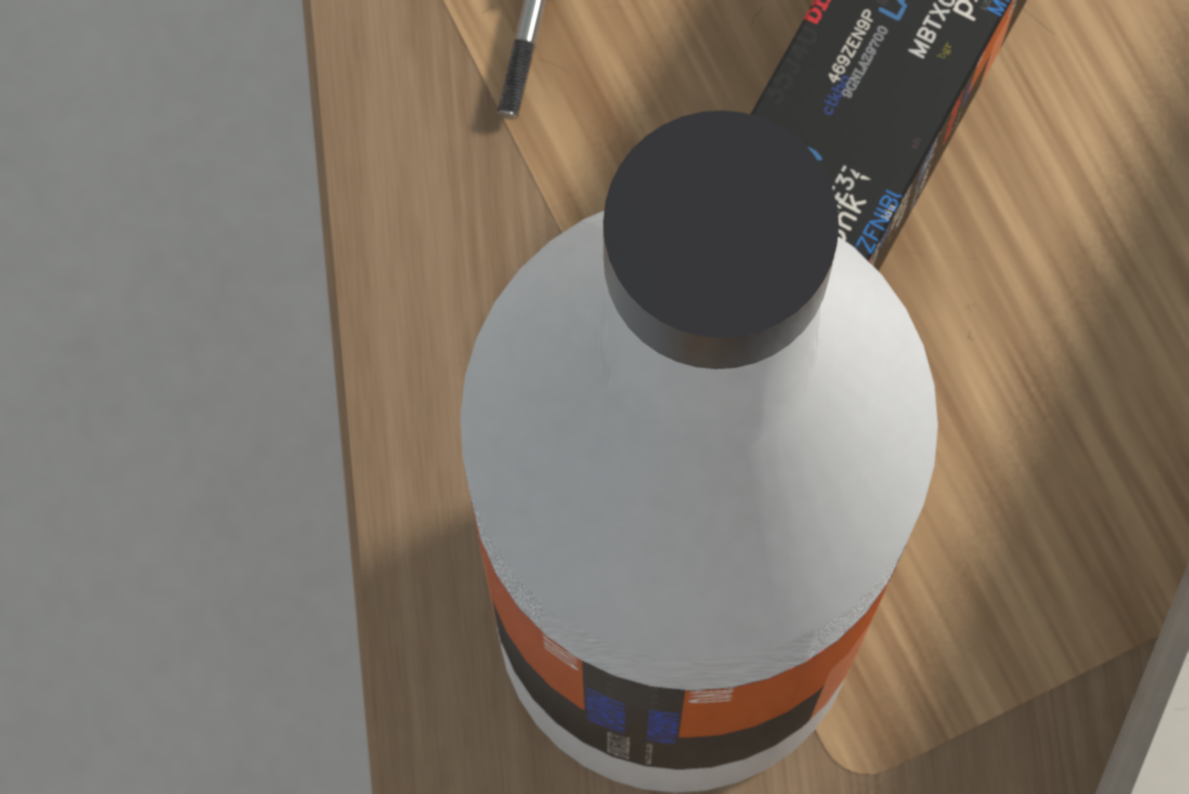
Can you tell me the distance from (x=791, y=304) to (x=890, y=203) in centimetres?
27.1

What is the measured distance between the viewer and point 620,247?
1.446ft

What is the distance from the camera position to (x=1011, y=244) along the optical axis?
75.3 cm

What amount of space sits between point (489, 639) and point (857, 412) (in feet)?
0.748

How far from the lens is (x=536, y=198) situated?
0.756m

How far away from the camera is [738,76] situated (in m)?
0.761

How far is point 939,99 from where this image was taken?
71.1cm

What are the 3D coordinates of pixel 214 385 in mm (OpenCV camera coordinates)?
(-178, -5, 1630)

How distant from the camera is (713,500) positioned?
510 millimetres

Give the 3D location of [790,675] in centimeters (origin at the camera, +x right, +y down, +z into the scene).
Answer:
(3.3, 4.7, 58.9)

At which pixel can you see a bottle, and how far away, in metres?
(695, 458), 0.502 metres

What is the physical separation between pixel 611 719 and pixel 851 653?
0.149 feet

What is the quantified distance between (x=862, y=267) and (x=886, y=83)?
16.7 cm

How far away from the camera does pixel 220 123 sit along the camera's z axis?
5.441 feet

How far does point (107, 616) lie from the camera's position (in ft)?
5.266

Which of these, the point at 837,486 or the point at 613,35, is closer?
the point at 837,486

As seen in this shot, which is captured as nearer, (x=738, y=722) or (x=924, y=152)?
(x=738, y=722)

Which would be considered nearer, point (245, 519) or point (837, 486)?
point (837, 486)
